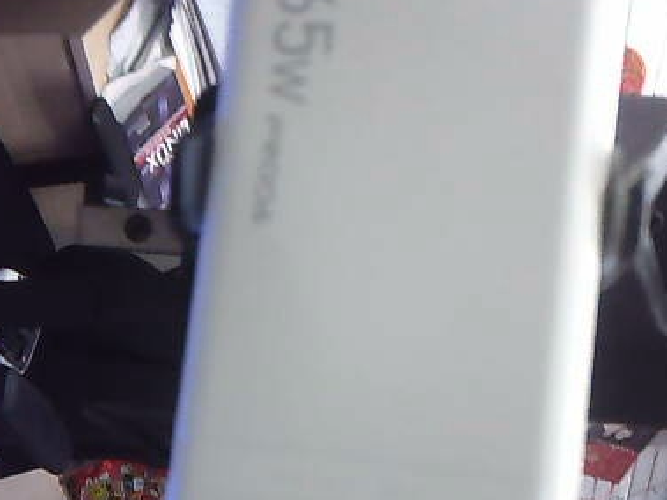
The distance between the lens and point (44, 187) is 1572 mm.
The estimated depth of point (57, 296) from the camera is 520 mm.
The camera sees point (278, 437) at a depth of 79 mm.
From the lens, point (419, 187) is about 80 mm away.
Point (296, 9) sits 83 mm from the camera.
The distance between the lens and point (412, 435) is 78 mm.
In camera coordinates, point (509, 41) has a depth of 81 mm.
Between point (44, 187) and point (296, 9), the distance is 1588 mm.
